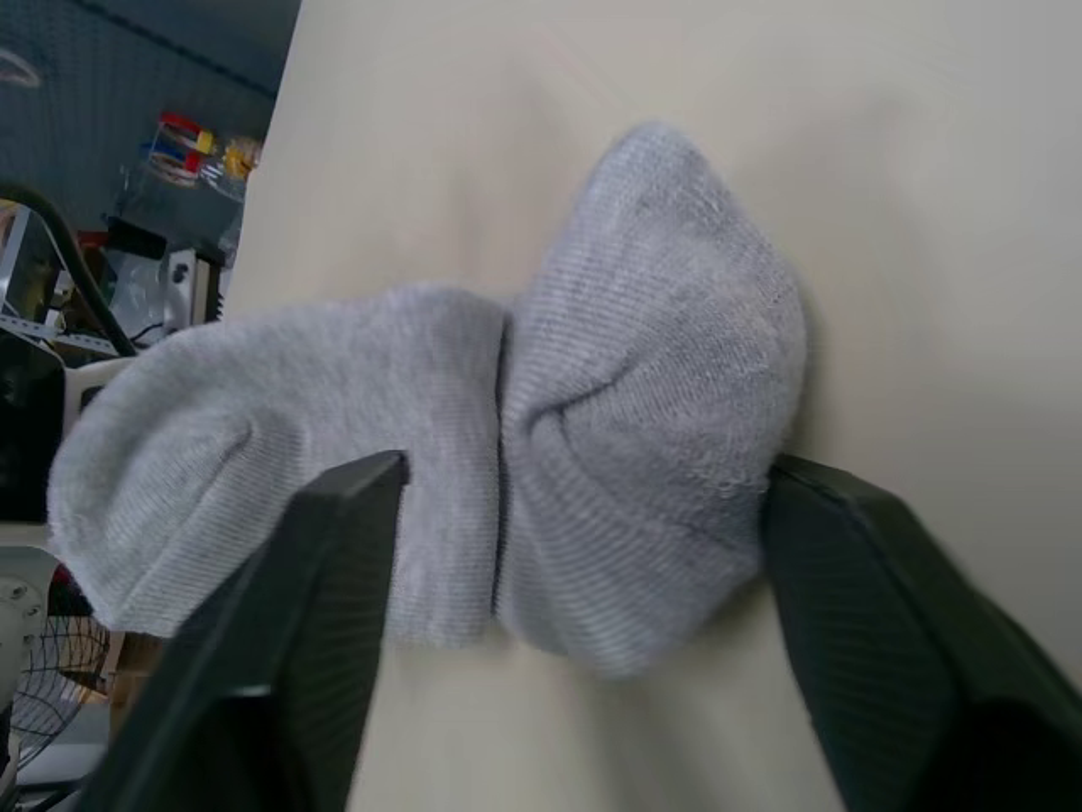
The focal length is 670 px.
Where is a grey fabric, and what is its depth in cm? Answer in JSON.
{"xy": [655, 347], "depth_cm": 9.1}
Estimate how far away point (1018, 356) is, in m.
0.074
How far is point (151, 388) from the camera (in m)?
0.135
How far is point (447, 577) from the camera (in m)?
0.123
